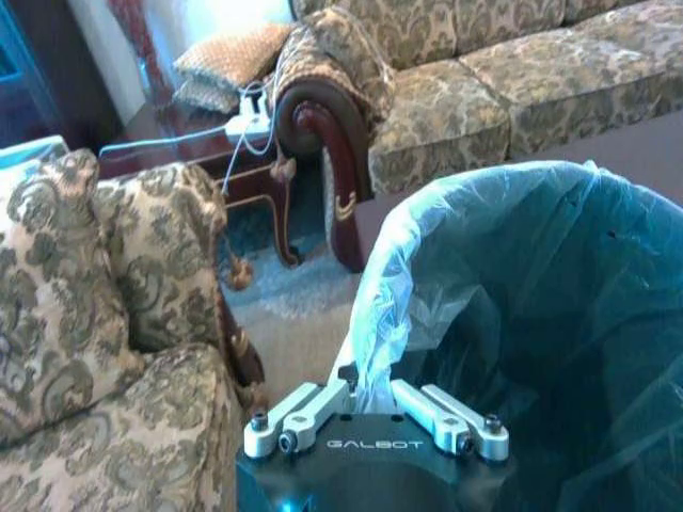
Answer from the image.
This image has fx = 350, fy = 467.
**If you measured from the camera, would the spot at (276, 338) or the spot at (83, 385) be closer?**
the spot at (83, 385)

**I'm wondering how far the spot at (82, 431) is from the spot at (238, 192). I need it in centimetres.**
85 centimeters

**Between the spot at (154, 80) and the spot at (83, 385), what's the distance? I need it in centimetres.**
145 centimeters

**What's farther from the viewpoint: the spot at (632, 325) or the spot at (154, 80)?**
the spot at (154, 80)

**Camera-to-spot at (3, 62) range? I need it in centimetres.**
150 centimeters

